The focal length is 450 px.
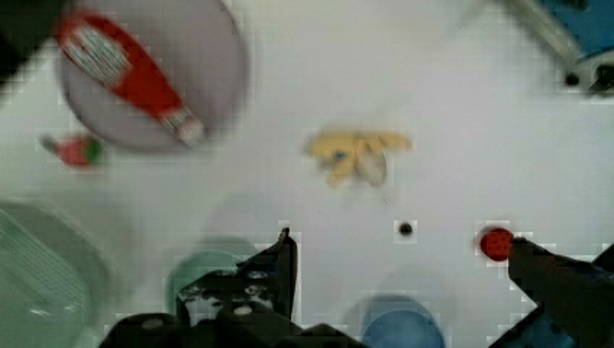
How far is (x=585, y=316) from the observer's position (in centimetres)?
13.2

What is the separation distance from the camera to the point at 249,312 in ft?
0.320

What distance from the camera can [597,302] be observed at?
12.7 cm

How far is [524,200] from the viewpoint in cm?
56.3

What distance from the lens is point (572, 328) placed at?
139 millimetres
